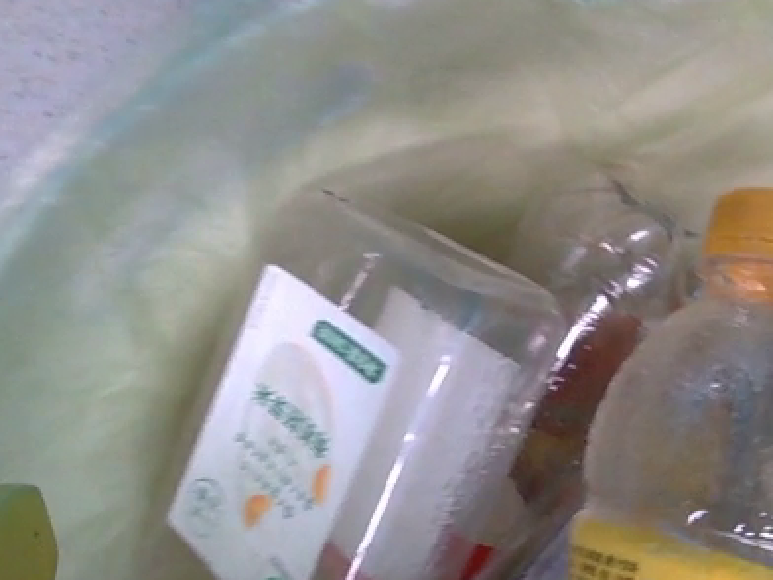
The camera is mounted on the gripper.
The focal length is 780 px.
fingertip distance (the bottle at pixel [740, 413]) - 3.4 in
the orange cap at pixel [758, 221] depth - 6.9 in
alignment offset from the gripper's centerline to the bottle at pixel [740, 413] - 2.4 in to the right and 1.1 in down
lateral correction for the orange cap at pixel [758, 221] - 3.0 in to the right
